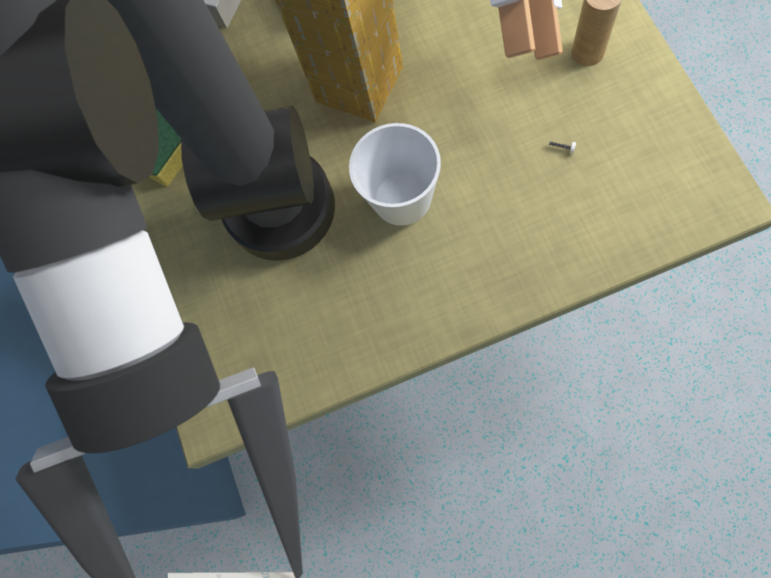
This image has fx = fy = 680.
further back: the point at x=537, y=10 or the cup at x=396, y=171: The cup at x=396, y=171.
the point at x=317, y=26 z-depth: 593 mm.
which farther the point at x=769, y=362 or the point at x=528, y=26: The point at x=769, y=362.
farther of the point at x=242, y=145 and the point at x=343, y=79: The point at x=343, y=79.
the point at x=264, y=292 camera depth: 685 mm.
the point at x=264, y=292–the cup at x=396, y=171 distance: 182 mm.
